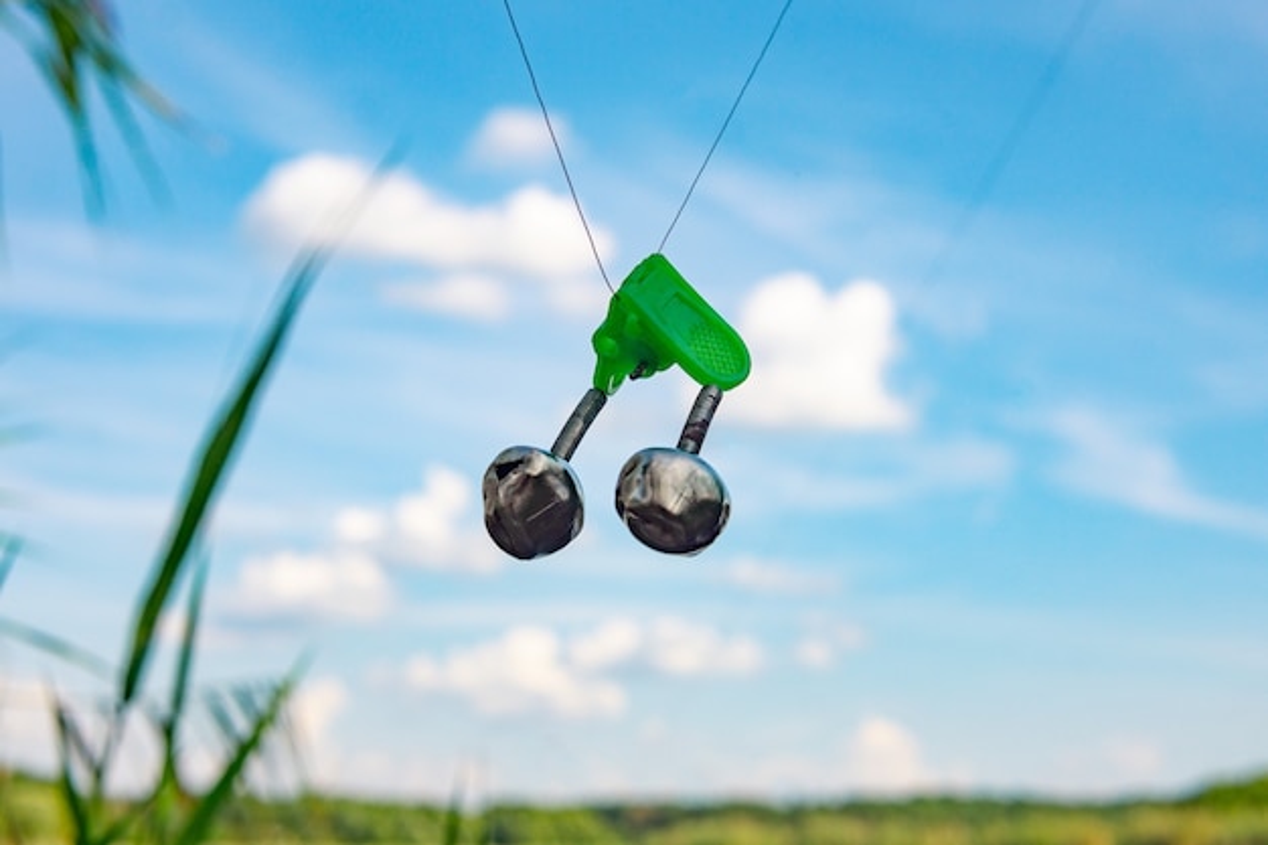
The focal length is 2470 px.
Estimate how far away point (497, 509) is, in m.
0.487
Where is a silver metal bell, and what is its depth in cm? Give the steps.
Location: (539, 489)
Endpoints: (507, 552), (592, 390)
Size in pixels = sqrt((592 - 507)^2 + (552 - 390)^2) = 183 px
Physical size: about 3.6 cm
Distance from the camera = focal length * physical size / size in pixels = 2470 * 3.6 / 183 = 48.6 cm
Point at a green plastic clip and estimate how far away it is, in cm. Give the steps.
Location: (665, 333)
Endpoints: (606, 317), (748, 355)
Size in pixels = sqrt((748 - 606)^2 + (355 - 317)^2) = 147 px
Physical size: about 3.0 cm
Distance from the camera = focal length * physical size / size in pixels = 2470 * 3.0 / 147 = 50.4 cm
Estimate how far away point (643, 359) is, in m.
0.509
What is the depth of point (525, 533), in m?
0.486
